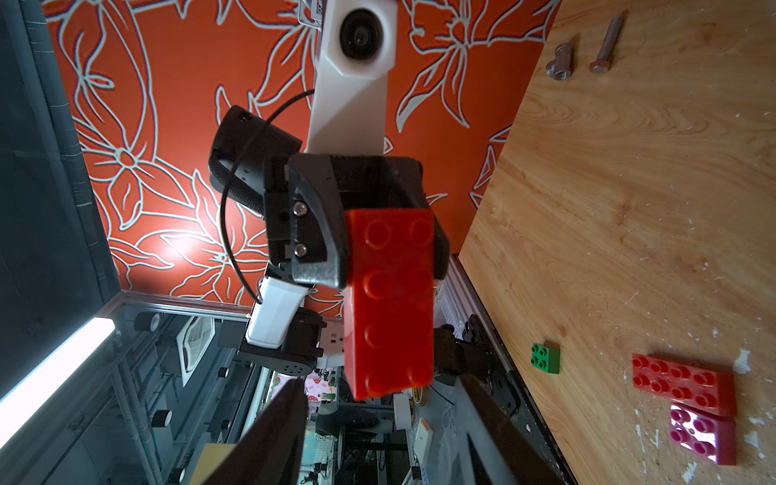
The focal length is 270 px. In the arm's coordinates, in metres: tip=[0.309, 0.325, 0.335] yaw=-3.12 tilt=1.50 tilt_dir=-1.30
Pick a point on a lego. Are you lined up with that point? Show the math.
Lego: at (693, 389)
Where the gripper would land if it went straight down: (381, 391)
Gap right in the image ≈ -0.073 m (measured in the arm's xy plane; from this camera angle, the point appears right of the landing spot)
Gap up in the image ≈ 0.061 m
Image right, in the arm's axes = (cos(yaw), sin(yaw)) = (cos(-3.12), sin(-3.12)) = (-1.000, -0.022)
Image up, in the arm's axes = (-sin(yaw), cos(yaw)) = (0.022, -1.000)
Move = gap right · image right + gap up · image up = -0.073 · (-1.000, -0.022) + 0.061 · (0.022, -1.000) = (0.074, -0.059) m
Target = tip + move = (0.309, 0.325) + (0.074, -0.059) = (0.383, 0.266) m
Length of the move = √(0.074² + (-0.059)²) = 0.095 m
Lined up (within 0.02 m)? 0.095 ≥ 0.02, so no
